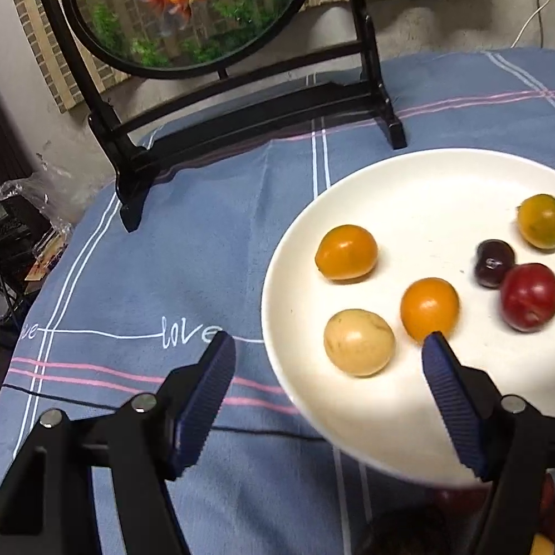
Relative to the black stand at x=366, y=98, where is the white oval plate at x=431, y=206 along the camera's left/right, up/down and forward/back axes?
Options: 3.7 centimetres right / 14.6 centimetres up / 11.8 centimetres back | 3.7 centimetres right / 14.6 centimetres down / 11.8 centimetres back | 3.7 centimetres left / 14.6 centimetres down / 11.8 centimetres back | 3.7 centimetres left / 14.6 centimetres up / 11.8 centimetres back

3.7 centimetres right / 14.6 centimetres down / 11.8 centimetres back

On screen, relative to the black stand at x=366, y=98, is the yellow fruit at x=347, y=251 up or down?
Options: down | up

down

Seen from the camera, does the yellow fruit at x=347, y=251 appear farther or closer than the black stand at x=366, y=98?
Options: closer | farther

closer

From the camera's view, compared with the yellow fruit at x=347, y=251, is the white oval plate at x=431, y=206 right or left?
Options: right | left

right

With the gripper fingers opening to 6 centimetres, is the yellow fruit at x=347, y=251 narrow enough to fit between them?
Options: Yes | No

Yes

